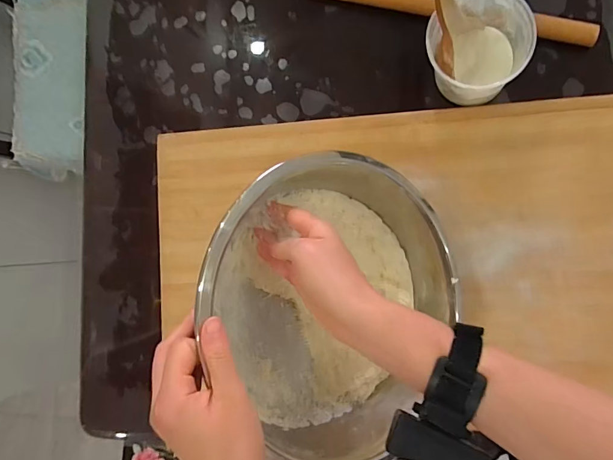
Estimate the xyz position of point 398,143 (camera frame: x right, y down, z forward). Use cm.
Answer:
(12.5, -11.5, 53.8)

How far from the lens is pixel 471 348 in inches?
11.02

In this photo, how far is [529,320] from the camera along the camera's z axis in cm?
49.4

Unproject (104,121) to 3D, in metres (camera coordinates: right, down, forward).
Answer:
(-0.303, -0.167, 0.683)

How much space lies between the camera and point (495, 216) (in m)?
0.50

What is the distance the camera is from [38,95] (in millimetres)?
1154

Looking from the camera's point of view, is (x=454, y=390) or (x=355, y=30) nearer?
(x=454, y=390)

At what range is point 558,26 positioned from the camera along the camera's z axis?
18.96 inches

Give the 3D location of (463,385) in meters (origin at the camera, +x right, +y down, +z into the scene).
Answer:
(0.107, 0.105, 0.272)

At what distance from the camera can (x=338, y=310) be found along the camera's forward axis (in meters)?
0.31

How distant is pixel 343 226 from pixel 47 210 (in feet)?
4.16

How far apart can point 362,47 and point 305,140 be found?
16.2 centimetres

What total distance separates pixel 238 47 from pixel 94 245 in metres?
0.37

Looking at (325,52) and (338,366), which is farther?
(325,52)

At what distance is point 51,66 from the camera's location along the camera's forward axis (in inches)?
45.56

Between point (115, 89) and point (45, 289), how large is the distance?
1.29 meters

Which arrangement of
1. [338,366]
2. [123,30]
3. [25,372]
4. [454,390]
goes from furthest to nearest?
[25,372]
[123,30]
[338,366]
[454,390]

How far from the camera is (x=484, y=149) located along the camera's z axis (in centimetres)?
50.6

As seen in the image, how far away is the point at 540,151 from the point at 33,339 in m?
1.84

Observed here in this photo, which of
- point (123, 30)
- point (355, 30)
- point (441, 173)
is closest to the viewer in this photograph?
point (441, 173)

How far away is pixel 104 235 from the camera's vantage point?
0.69 metres

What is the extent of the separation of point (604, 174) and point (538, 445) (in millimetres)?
373

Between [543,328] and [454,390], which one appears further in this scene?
[543,328]
